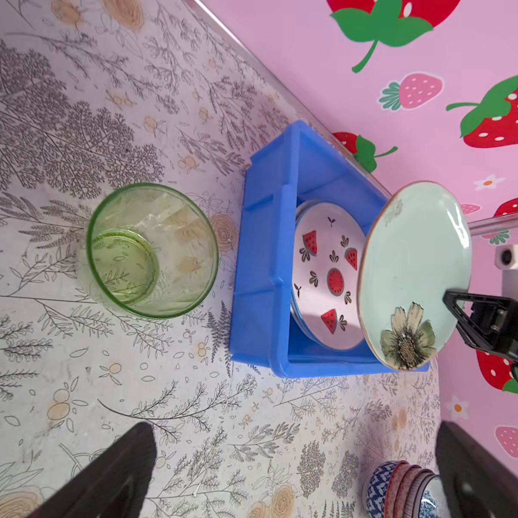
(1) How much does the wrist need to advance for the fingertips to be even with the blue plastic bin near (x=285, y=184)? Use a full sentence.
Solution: Depth-wise, along the approach, the blue plastic bin near (x=285, y=184) lies in front of the fingers by 0.225 m.
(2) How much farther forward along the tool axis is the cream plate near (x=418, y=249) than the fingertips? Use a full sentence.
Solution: The axial distance from the jaws to the cream plate near (x=418, y=249) is 0.256 m.
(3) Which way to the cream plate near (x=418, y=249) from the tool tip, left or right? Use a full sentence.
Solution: To line up with the cream plate near (x=418, y=249), the gripper must shift right.
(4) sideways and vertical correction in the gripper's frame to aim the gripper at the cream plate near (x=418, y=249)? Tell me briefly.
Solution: Shift 0.147 m right and 0.045 m down.
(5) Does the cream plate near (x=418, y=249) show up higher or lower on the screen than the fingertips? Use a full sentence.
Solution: In the image, the cream plate near (x=418, y=249) appears higher than the fingertips.
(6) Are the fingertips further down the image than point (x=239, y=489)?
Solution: No.
